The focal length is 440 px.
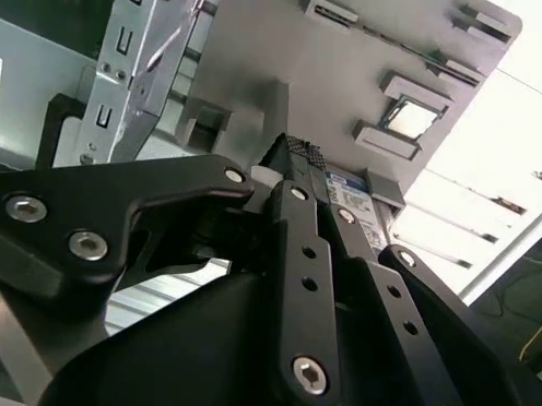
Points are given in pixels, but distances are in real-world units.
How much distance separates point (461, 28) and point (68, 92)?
27.7 cm

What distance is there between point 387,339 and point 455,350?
2.8 centimetres

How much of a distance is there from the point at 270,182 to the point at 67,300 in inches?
2.92

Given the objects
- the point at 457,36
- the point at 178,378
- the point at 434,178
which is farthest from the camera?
the point at 434,178

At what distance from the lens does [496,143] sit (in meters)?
0.386

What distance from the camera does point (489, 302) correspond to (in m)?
1.639

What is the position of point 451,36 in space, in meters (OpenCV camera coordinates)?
(0.138, -0.128, 0.327)

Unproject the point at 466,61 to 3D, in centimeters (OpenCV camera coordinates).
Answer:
(15.3, -11.1, 33.7)

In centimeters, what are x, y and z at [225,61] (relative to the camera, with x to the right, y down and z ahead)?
(-3.7, -11.4, 34.6)

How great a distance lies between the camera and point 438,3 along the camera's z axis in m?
0.314

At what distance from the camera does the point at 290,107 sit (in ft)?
1.198

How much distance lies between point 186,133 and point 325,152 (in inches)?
4.87

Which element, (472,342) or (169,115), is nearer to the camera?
(472,342)

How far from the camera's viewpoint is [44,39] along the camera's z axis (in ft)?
0.623

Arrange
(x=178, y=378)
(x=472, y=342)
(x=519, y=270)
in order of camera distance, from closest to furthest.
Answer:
(x=178, y=378)
(x=472, y=342)
(x=519, y=270)

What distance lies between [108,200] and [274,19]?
282 mm

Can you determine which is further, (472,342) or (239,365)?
(472,342)

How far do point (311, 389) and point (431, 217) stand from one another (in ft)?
1.317

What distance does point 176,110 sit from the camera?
37.7cm

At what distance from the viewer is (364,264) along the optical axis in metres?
0.102

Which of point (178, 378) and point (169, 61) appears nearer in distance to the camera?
point (178, 378)

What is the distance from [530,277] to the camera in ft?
5.129

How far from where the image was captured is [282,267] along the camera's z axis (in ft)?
0.280
